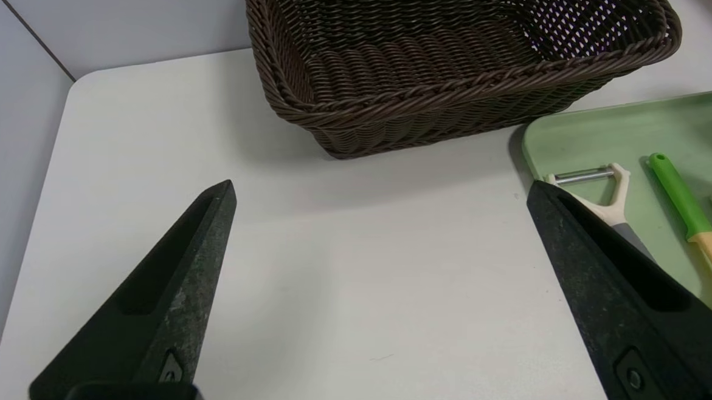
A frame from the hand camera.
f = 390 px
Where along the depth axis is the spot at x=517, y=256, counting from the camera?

roughly 0.302 m

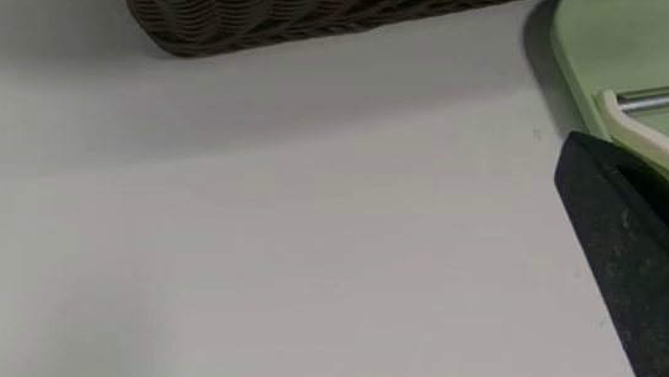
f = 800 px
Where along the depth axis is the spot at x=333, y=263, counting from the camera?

roughly 0.307 m

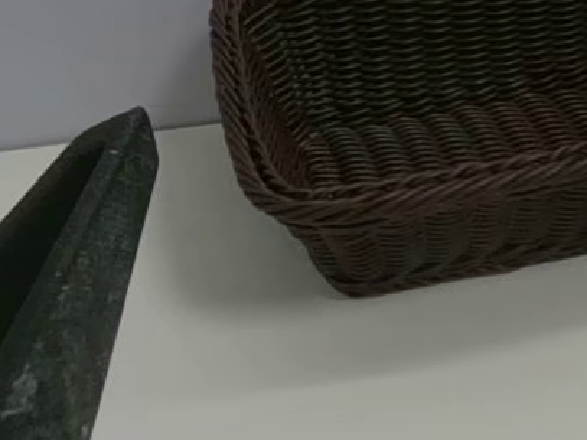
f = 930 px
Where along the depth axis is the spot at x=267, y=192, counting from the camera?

roughly 0.399 m

